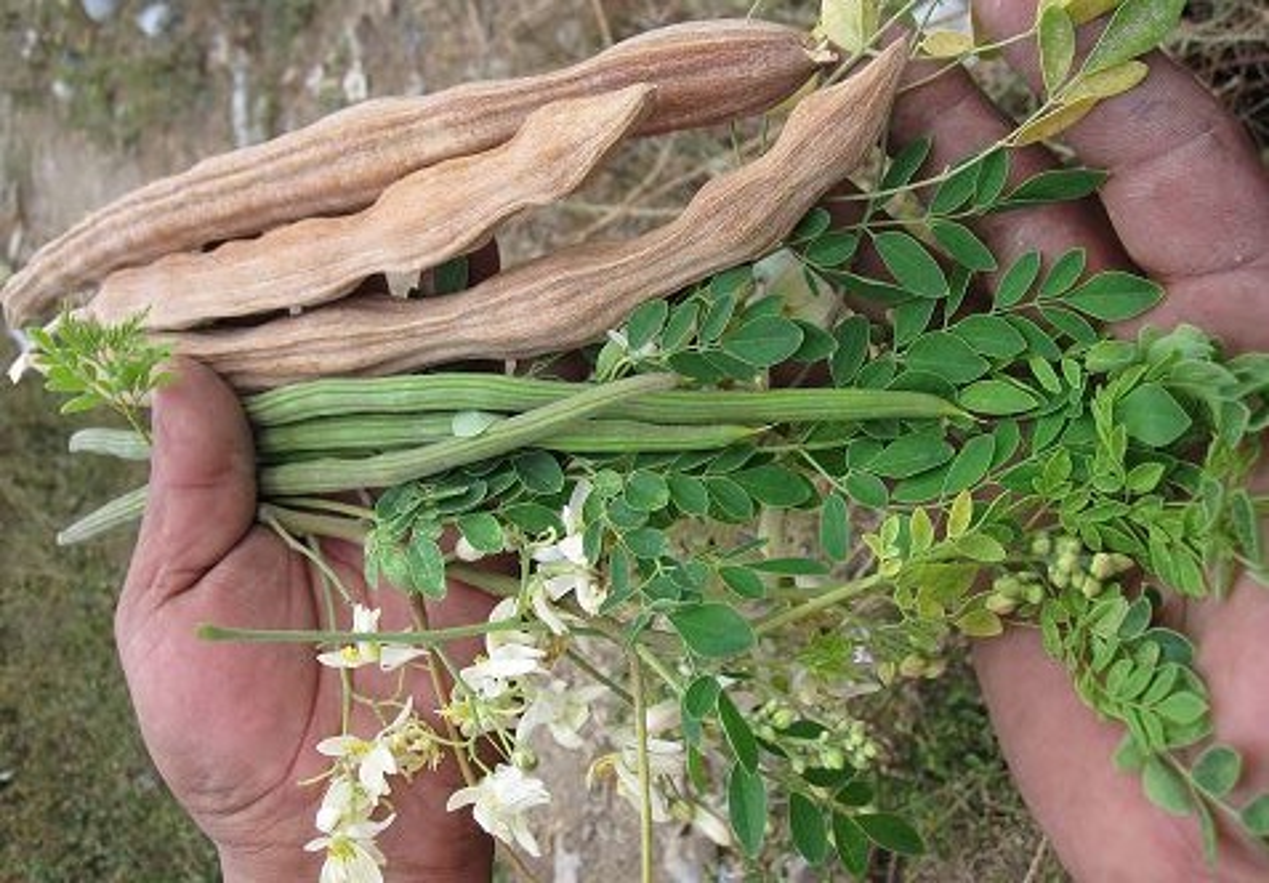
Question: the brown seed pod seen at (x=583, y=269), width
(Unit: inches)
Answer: 1.0 inches

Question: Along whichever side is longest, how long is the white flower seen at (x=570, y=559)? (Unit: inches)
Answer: 1.6 inches

